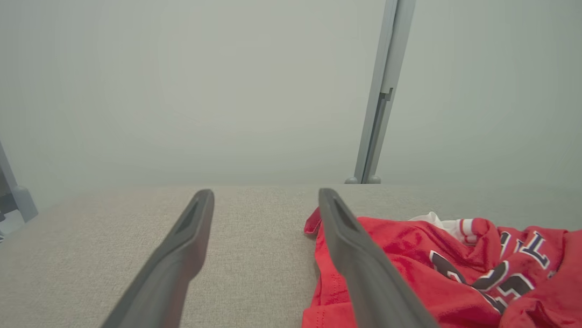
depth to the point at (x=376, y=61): 69.9 cm
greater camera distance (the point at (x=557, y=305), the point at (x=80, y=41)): the point at (x=80, y=41)
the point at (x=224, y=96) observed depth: 66.6 cm
